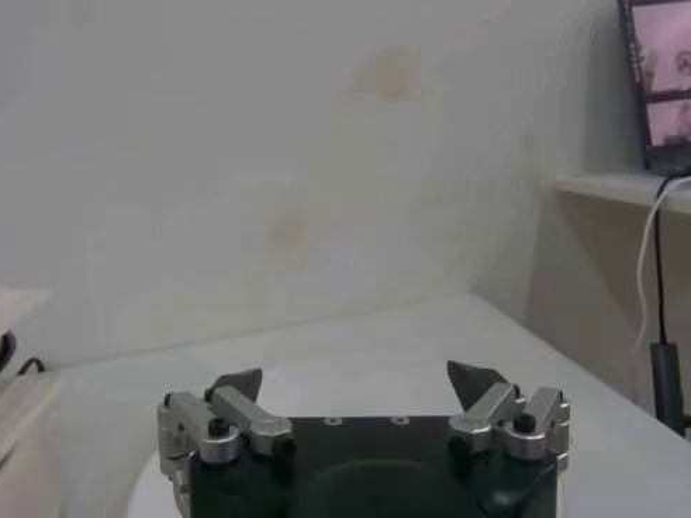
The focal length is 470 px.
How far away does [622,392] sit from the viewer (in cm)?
82.3

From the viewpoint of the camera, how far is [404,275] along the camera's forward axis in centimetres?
68.9

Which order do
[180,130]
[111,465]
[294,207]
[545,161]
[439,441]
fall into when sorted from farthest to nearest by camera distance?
[545,161] > [294,207] > [180,130] > [111,465] > [439,441]

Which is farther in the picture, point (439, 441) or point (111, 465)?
point (111, 465)

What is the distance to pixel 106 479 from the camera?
0.394 metres

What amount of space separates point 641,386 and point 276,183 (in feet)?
2.256

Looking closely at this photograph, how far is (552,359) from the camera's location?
0.512 meters

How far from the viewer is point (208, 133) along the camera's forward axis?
0.581 metres

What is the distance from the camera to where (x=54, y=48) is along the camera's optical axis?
520mm

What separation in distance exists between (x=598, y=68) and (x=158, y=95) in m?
0.616

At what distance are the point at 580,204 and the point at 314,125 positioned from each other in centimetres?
43.3

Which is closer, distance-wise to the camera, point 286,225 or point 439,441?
point 439,441

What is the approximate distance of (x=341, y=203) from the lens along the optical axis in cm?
64.2

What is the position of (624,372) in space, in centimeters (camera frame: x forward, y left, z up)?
(82.6, -49.5, -20.1)

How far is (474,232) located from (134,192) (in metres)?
0.478

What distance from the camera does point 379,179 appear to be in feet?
2.122

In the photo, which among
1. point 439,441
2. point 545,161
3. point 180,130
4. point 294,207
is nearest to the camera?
point 439,441

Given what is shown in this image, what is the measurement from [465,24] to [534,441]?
0.617m

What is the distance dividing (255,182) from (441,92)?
281mm

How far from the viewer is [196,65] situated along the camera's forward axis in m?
0.559

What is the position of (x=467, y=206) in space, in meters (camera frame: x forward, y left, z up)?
(0.687, -0.179, 0.077)

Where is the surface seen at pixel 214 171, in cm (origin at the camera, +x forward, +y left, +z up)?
(59.3, 16.8, 11.3)

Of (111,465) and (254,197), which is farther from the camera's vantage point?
(254,197)
